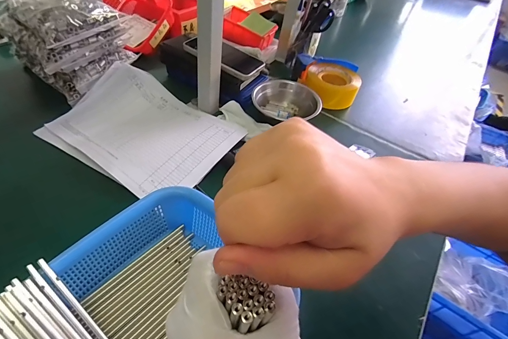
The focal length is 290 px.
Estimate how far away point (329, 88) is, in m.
0.620
